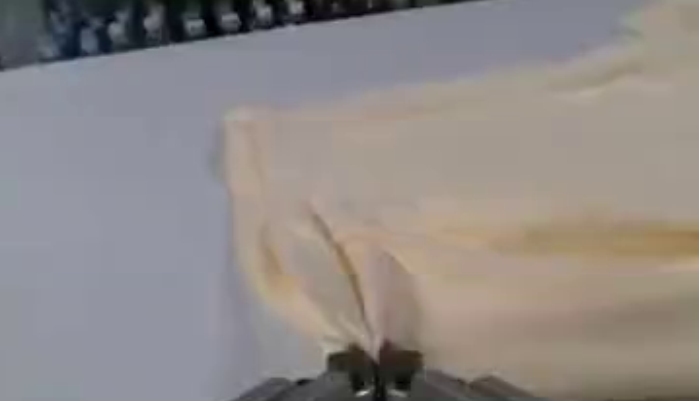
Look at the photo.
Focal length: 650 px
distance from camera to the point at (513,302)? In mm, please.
255 millimetres
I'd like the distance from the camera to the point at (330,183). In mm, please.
365 millimetres
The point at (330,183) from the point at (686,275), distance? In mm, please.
183 millimetres
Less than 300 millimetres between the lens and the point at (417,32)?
no
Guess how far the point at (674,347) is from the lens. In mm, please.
255 millimetres
